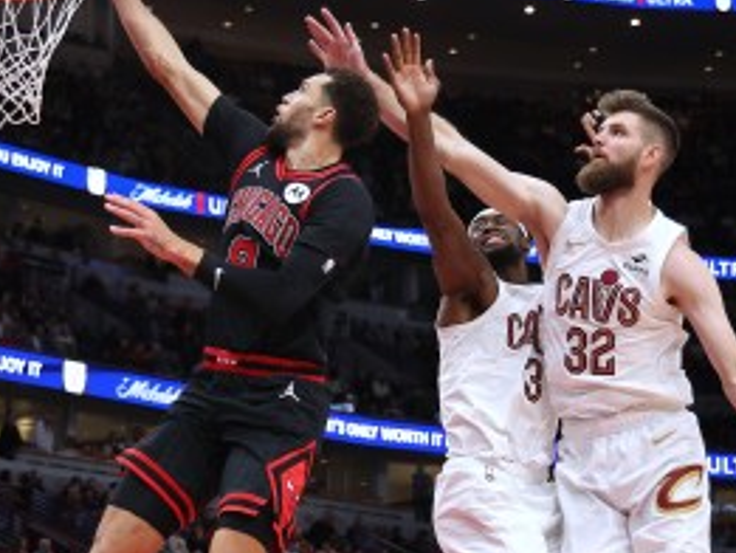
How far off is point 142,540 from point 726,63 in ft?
134

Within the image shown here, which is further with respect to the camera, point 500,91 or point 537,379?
point 500,91

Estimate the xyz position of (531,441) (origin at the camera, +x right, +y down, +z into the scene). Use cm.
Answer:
(63, 64, 718)

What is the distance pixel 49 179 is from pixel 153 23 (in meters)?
27.3

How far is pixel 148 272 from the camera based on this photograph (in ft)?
124

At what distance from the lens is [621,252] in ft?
21.4

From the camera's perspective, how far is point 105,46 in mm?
40128

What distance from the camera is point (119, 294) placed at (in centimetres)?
3671

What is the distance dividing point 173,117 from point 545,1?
845cm

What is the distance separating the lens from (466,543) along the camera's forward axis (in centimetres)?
667

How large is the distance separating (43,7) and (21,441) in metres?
23.1

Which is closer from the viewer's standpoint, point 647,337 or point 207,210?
point 647,337

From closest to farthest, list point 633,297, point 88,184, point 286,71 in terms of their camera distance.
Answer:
point 633,297, point 88,184, point 286,71

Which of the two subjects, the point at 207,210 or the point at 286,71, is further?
the point at 286,71

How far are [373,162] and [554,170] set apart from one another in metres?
4.10

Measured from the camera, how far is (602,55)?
149 ft

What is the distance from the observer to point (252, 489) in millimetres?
6463

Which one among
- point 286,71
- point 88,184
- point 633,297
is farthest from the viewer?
point 286,71

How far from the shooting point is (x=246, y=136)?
23.7 feet

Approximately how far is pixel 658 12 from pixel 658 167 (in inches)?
1400

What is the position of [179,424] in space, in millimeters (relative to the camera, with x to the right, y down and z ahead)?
(-690, 540, 6741)

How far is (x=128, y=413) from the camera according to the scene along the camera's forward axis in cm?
3687

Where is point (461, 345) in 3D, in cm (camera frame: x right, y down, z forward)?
(36, 27, 726)
